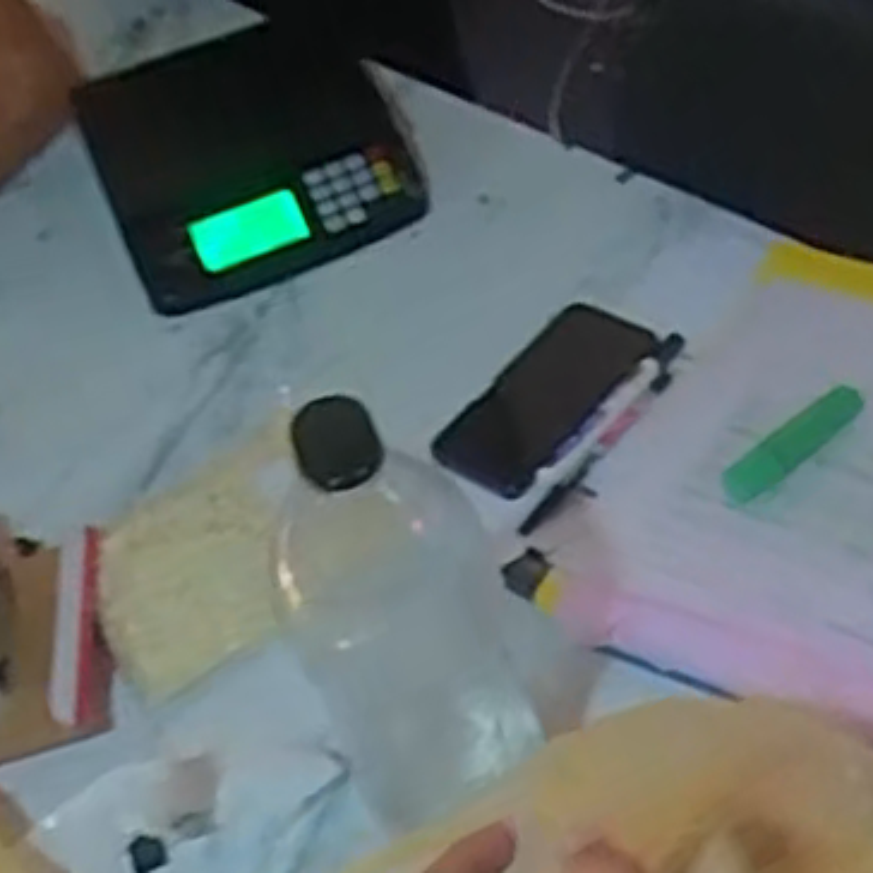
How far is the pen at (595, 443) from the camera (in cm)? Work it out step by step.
Edges: (682, 335), (529, 535)
Physical size across the view ≈ 16.3 cm
Apparent size = √((682 − 529)² + (535 − 335)²) = 252 px
Focal length ≈ 1400 px
Distance from the camera = focal length × physical size / apparent size = 1400 × 16.3 / 252 = 90.6 cm
